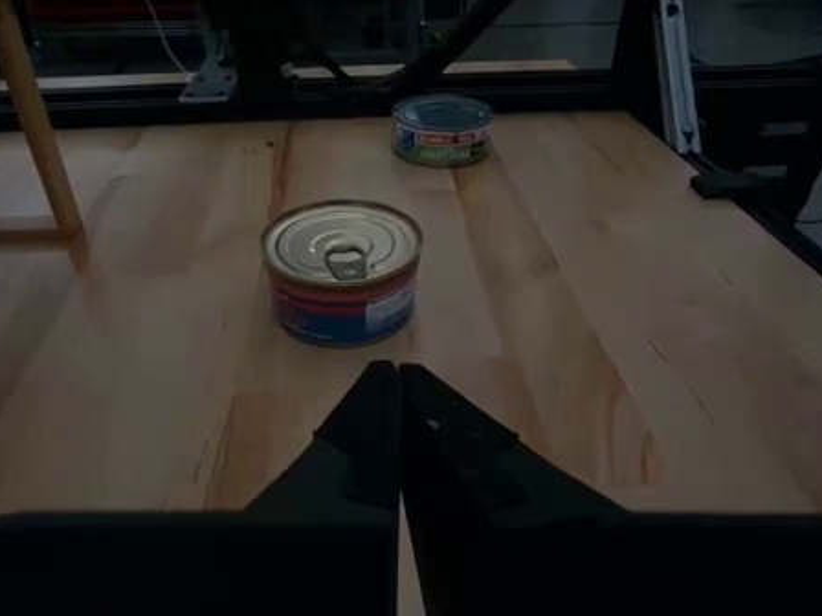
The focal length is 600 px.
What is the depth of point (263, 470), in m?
0.247
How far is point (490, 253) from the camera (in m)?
0.378
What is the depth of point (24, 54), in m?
0.345
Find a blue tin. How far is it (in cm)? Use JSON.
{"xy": [443, 129], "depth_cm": 47.6}
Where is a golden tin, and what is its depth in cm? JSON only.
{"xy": [344, 270], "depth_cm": 29.2}
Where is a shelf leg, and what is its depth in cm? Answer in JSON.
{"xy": [33, 112], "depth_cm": 36.1}
